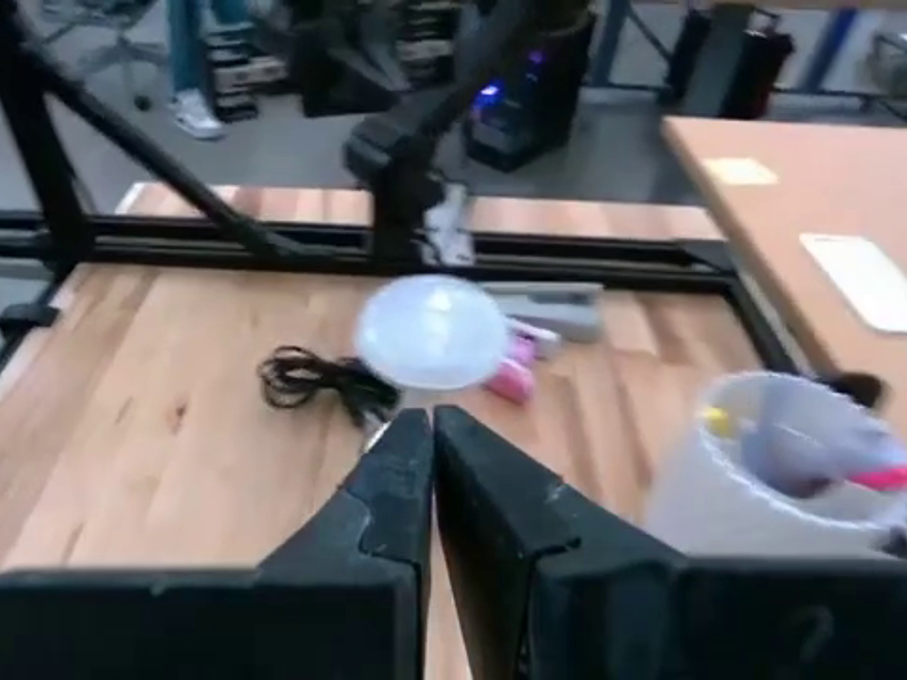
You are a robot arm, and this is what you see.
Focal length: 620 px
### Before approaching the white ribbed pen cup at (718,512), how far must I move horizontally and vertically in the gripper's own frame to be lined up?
right by 0.192 metres and down by 0.168 metres

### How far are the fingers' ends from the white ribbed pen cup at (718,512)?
0.328 metres

